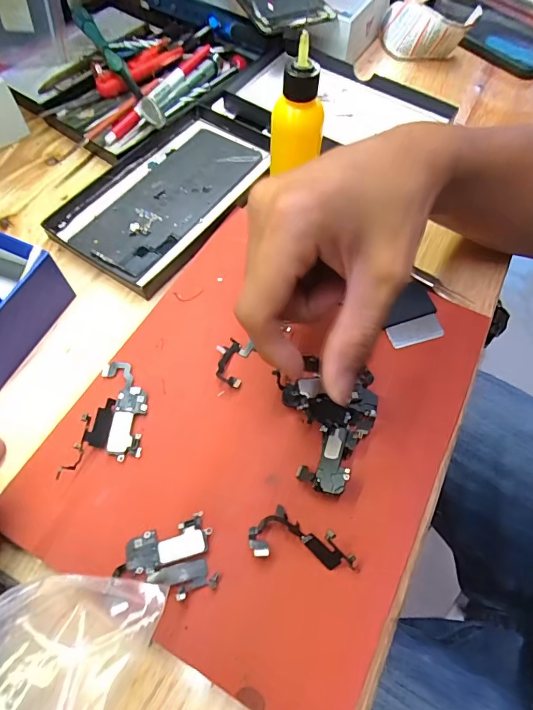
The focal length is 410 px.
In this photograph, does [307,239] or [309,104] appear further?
[309,104]

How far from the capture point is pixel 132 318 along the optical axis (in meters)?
0.271

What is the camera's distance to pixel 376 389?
0.807 feet

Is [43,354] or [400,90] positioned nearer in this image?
[43,354]

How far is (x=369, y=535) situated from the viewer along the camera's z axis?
0.695ft

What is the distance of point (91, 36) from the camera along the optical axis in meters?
0.361

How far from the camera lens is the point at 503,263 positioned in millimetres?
298

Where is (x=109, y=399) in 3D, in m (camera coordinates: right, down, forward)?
(-0.088, 0.025, 0.233)

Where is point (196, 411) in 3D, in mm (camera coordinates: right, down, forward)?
(-40, 32, 239)

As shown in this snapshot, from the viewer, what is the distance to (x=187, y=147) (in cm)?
34.4

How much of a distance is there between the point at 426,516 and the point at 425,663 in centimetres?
17.8

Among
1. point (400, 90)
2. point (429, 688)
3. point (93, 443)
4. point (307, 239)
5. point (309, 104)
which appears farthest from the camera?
point (400, 90)

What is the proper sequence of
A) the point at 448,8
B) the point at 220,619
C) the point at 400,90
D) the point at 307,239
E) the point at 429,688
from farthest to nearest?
the point at 448,8 → the point at 400,90 → the point at 429,688 → the point at 220,619 → the point at 307,239

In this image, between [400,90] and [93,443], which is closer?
[93,443]

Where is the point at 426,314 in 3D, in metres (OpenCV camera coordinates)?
(0.104, -0.026, 0.270)

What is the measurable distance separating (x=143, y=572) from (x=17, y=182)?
0.303 m

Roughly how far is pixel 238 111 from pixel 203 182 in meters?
0.083

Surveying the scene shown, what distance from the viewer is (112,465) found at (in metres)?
0.220

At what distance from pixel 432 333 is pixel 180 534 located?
19.1 cm

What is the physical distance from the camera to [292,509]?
0.214 metres

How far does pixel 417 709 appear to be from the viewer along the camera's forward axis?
0.920 feet

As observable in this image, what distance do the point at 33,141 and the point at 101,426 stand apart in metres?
0.267

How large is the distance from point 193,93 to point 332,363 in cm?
29.8
